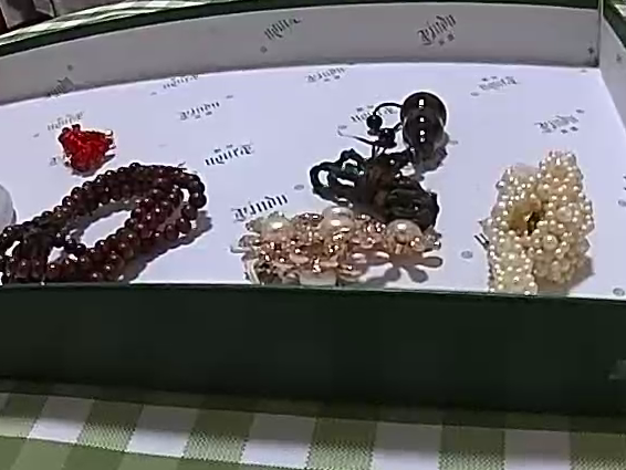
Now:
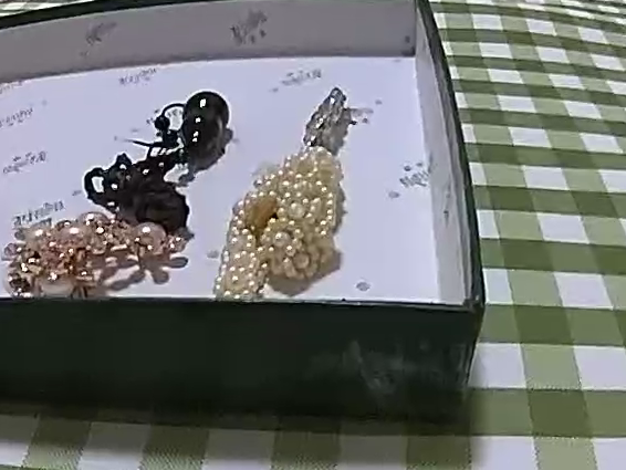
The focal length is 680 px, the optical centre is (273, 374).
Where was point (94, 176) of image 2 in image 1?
[320, 170]
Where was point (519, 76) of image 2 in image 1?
out of view
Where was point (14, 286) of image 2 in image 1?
[263, 278]
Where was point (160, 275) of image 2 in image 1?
[417, 274]
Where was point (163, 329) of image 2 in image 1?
[489, 325]
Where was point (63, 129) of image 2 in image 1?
[260, 124]
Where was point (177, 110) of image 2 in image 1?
[392, 109]
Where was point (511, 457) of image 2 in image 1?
out of view
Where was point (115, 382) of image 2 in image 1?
[412, 380]
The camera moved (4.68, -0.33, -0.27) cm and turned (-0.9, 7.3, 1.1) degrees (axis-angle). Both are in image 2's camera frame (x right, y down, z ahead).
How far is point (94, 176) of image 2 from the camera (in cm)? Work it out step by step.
In image 1: (320, 170)
Lens distortion: too large to triangulate
Depth by eye ~ 21.6 cm
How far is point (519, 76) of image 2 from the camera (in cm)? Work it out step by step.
In image 1: out of view, so can't triangulate
Depth by eye ~ 26.5 cm
